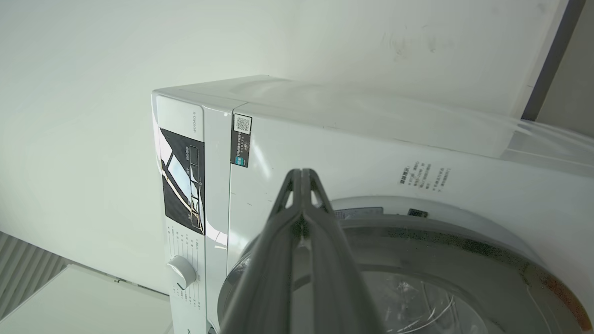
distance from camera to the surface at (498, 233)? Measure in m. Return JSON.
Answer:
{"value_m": 0.279}
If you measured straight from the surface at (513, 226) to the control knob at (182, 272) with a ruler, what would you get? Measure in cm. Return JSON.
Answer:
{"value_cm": 49.3}
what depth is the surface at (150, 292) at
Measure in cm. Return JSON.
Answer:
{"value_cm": 154.0}
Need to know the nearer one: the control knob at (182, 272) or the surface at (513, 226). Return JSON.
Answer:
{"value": "surface at (513, 226)"}
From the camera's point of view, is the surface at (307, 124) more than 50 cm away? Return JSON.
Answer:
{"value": false}
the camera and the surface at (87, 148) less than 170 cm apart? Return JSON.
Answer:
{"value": true}
